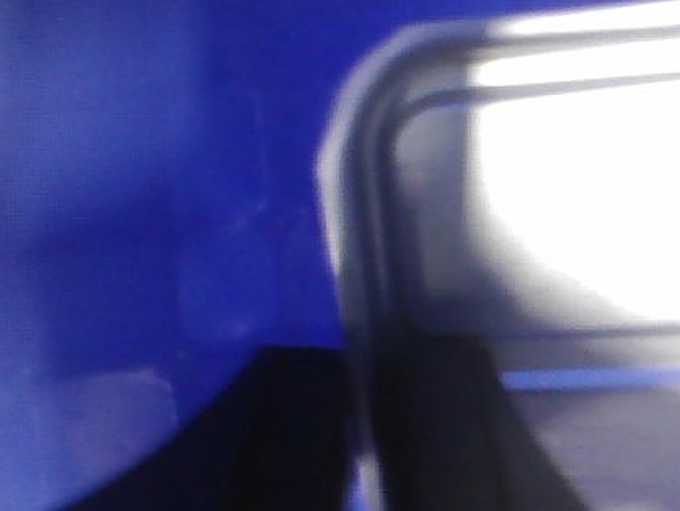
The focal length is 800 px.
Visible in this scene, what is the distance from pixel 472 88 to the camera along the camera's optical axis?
0.106 metres

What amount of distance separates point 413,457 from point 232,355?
0.094 meters

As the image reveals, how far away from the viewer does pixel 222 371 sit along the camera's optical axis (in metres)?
0.175

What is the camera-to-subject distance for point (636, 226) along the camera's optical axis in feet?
0.357

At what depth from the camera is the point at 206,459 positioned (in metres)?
0.082

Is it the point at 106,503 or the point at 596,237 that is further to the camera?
the point at 596,237

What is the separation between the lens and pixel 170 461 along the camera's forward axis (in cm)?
8.3

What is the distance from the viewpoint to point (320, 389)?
10.2 centimetres

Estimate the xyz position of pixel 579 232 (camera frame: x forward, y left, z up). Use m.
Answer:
(0.109, -0.033, 0.003)

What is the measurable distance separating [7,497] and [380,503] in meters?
0.128

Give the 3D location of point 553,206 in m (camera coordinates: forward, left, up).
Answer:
(0.108, -0.029, 0.007)

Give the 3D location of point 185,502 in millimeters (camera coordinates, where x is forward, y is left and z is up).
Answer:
(73, 14, -22)

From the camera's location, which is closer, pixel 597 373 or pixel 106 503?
pixel 106 503

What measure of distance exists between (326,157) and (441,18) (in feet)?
0.206

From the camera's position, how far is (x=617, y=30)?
0.104 metres

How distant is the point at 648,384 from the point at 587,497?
0.024 meters

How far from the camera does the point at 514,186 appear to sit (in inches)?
4.25

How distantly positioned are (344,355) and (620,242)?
1.59 inches

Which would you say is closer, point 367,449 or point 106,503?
point 106,503

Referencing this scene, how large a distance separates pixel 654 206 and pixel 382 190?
1.45 inches

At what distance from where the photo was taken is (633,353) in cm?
11.3
